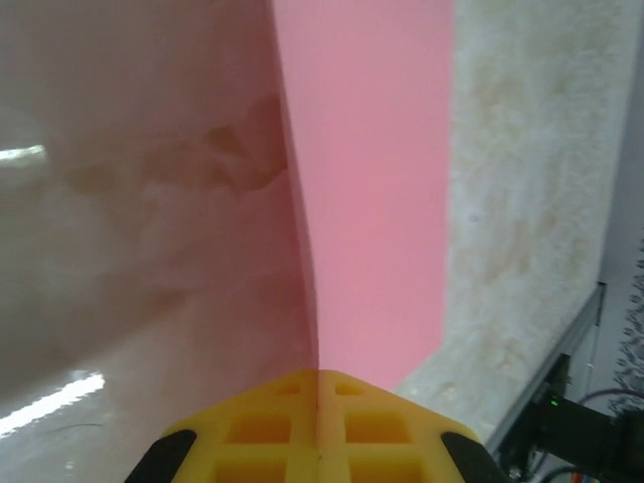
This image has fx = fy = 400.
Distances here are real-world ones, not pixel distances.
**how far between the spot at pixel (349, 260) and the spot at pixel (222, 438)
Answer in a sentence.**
It comes to 10.9 cm.

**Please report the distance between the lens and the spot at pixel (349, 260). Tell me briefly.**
About 16.4 cm.

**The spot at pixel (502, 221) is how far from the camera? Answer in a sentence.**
Its depth is about 27.6 cm.

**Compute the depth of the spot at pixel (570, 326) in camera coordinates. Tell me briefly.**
Maybe 51.1 cm.

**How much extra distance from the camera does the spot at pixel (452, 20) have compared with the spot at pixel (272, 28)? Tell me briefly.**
by 6.7 cm

